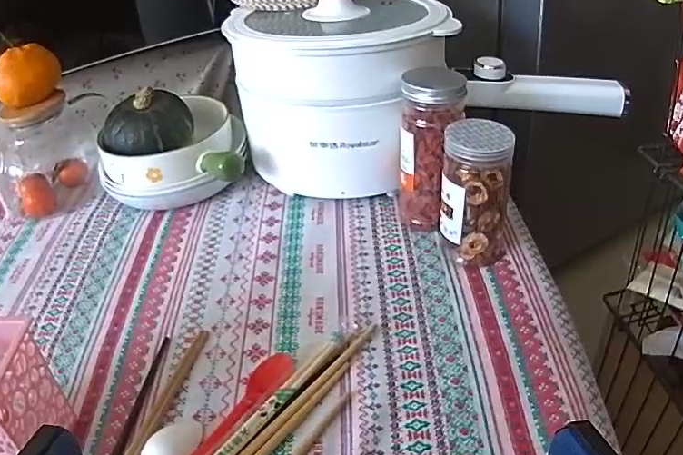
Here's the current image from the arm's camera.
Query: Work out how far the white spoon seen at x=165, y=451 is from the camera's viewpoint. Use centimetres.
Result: 34.2
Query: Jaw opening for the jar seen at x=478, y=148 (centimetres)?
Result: 5.7
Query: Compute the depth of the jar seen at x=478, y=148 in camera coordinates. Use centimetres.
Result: 41.0
